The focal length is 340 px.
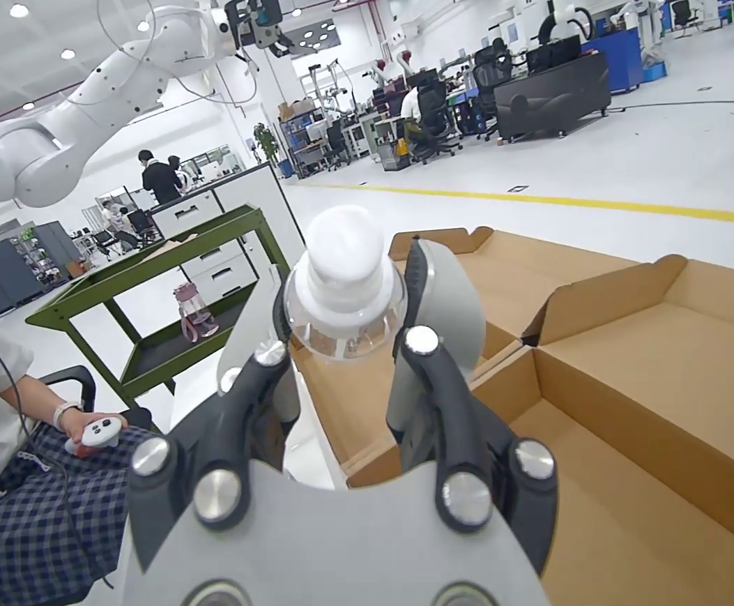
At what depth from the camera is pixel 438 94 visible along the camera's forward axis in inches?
167.26

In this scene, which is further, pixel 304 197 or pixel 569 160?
pixel 304 197

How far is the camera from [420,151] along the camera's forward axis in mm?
4644

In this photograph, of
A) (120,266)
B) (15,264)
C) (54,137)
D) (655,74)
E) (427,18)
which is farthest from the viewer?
(427,18)

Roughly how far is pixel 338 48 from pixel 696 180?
22.330 feet

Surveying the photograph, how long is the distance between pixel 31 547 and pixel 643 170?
305.6 centimetres

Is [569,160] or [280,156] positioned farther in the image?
[280,156]

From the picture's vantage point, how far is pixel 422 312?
0.105m

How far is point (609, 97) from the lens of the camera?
3357 millimetres

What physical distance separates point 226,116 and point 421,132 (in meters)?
4.050

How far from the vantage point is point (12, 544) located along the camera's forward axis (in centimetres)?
48.8

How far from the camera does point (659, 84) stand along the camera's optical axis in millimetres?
3934

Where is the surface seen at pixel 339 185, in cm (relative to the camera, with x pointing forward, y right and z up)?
(500.7, -47.6, 179.7)

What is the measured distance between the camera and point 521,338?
1.129 feet

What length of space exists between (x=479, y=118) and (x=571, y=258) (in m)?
4.935

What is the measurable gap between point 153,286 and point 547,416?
436.7 centimetres

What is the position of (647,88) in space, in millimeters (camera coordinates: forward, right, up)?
(3937, 3681, 2764)

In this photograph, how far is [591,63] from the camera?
3108 millimetres

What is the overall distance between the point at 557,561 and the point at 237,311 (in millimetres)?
1256

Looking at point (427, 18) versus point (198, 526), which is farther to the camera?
point (427, 18)

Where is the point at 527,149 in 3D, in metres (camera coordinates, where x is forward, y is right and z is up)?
(3.346, 1.665, 1.594)

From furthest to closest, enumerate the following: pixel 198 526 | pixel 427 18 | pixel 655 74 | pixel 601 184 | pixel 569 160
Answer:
1. pixel 427 18
2. pixel 655 74
3. pixel 569 160
4. pixel 601 184
5. pixel 198 526

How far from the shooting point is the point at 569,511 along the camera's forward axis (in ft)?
0.891
